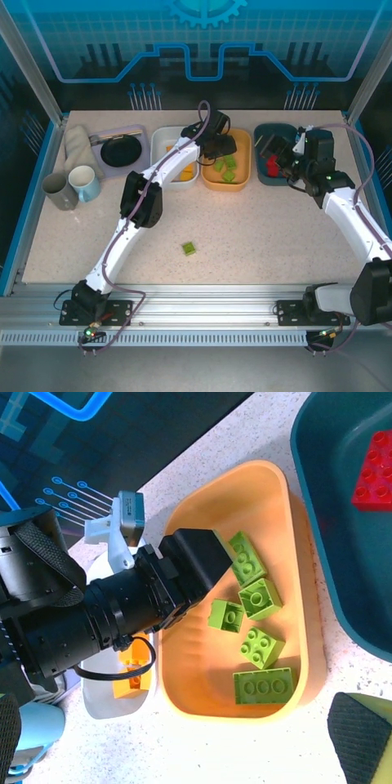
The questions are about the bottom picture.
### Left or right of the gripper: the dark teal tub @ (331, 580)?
Right.

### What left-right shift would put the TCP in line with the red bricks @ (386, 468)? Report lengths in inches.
Right 6.8 in.

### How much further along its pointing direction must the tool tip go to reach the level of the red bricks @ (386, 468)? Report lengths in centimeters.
20.7 cm.

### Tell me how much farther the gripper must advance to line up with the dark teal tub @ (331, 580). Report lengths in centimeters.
14.0 cm.

